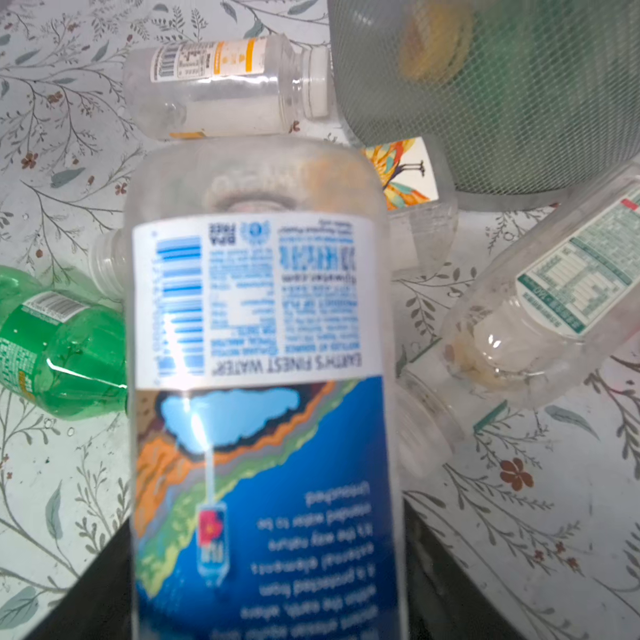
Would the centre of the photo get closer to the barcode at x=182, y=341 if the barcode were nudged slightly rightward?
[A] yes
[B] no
A
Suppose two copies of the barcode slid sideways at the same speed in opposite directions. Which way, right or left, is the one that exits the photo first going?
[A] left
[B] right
A
